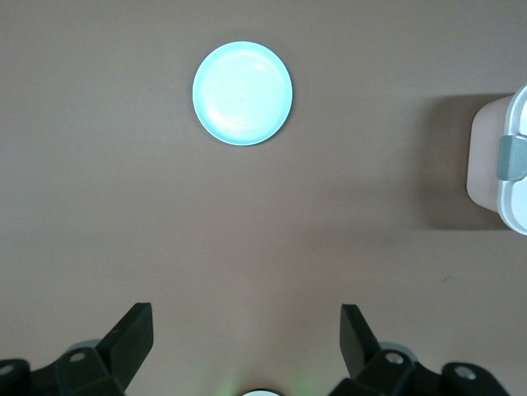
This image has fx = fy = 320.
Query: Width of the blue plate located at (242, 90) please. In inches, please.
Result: Something like 7.2 inches.
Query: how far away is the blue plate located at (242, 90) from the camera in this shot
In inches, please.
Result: It's roughly 23.6 inches from the lens.
